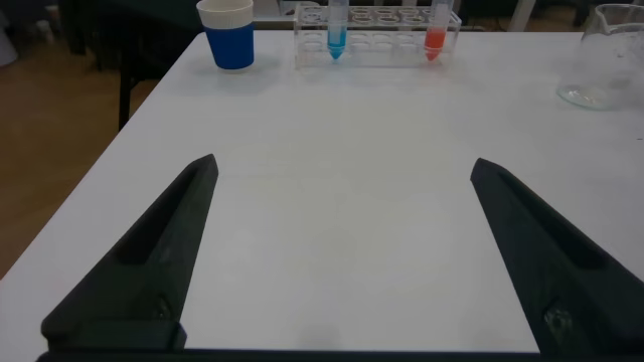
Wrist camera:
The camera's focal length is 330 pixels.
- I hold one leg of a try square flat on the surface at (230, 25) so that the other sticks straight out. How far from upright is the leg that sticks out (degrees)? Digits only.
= 85
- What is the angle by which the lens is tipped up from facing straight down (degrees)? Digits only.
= 46
